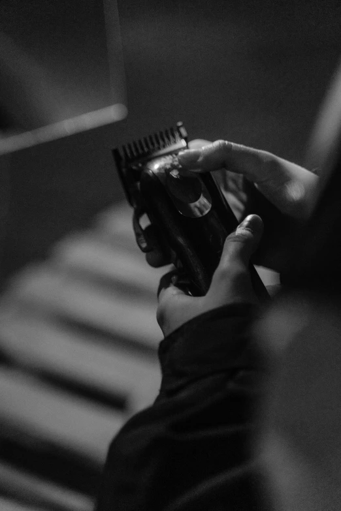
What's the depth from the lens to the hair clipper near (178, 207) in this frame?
37.4 centimetres.
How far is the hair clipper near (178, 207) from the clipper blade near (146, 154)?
6.0 centimetres.
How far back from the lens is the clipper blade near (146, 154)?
40.9 centimetres.
